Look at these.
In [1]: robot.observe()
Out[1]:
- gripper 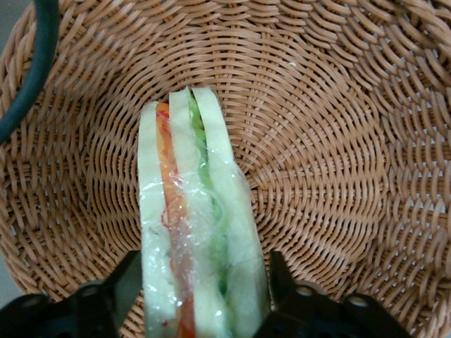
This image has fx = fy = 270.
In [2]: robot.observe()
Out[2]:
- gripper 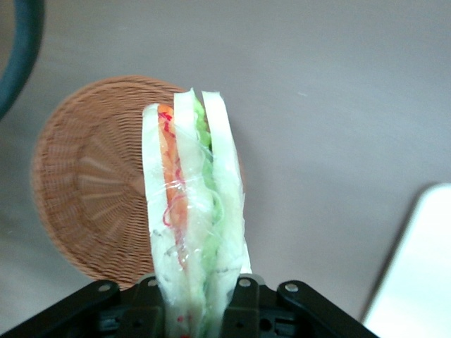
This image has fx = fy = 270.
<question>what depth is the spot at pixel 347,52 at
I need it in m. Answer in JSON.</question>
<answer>{"answer_m": 0.352}</answer>
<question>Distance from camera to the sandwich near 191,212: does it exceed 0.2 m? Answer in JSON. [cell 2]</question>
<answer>{"answer": false}</answer>
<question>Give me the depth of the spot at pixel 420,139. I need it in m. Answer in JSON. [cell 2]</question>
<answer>{"answer_m": 0.358}</answer>
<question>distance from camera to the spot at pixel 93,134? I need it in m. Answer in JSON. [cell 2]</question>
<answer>{"answer_m": 0.396}</answer>
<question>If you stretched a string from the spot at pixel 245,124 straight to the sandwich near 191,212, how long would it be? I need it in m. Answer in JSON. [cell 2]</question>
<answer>{"answer_m": 0.278}</answer>
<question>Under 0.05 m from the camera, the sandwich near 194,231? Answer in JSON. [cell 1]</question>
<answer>{"answer": false}</answer>
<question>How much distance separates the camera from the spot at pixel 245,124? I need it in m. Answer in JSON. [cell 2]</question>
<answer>{"answer_m": 0.382}</answer>
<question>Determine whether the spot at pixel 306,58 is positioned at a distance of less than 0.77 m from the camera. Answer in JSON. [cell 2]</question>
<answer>{"answer": true}</answer>
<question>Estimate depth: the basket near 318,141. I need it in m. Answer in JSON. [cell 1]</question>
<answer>{"answer_m": 0.178}</answer>
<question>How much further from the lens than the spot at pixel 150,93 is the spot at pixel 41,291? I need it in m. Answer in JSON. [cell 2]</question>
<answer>{"answer_m": 0.123}</answer>
